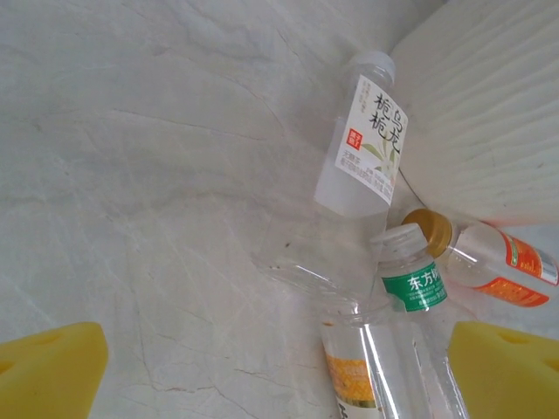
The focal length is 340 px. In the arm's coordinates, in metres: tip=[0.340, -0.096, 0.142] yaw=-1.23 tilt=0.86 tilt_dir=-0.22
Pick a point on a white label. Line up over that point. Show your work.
White label: at (369, 152)
Going straight down, the gripper lands at: (162, 318)
Gap right in the picture: about 0.115 m
Gap up in the picture: about 0.105 m
Picture right, in the arm's axes = (cos(yaw), sin(yaw)) = (cos(-1.23), sin(-1.23)) = (0.334, -0.942)
Picture up, in the arm's axes = (-sin(yaw), cos(yaw)) = (0.942, 0.334)
Move = gap right * picture right + gap up * picture up = 0.115 * (0.334, -0.942) + 0.105 * (0.942, 0.334) = (0.137, -0.073) m
Target = tip + move = (0.340, -0.096) + (0.137, -0.073) = (0.477, -0.169) m
Length of the move = sqrt(0.137^2 + (-0.073)^2) = 0.155 m
Already lined up (within 0.02 m)? 0.155 >= 0.02, so no
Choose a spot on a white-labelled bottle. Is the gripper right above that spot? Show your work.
White-labelled bottle: at (487, 261)
Going straight down, the gripper lands at: (162, 318)
Gap right in the picture: about 0.245 m
Gap up in the picture: about 0.037 m
Picture right, in the arm's axes = (cos(yaw), sin(yaw)) = (cos(-1.23), sin(-1.23)) = (0.334, -0.942)
Picture up, in the arm's axes = (-sin(yaw), cos(yaw)) = (0.942, 0.334)
Move = gap right * picture right + gap up * picture up = 0.245 * (0.334, -0.942) + 0.037 * (0.942, 0.334) = (0.117, -0.218) m
Target = tip + move = (0.340, -0.096) + (0.117, -0.218) = (0.457, -0.314) m
Length of the move = sqrt(0.117^2 + (-0.218)^2) = 0.247 m
Lined up (within 0.02 m)? 0.247 >= 0.02, so no
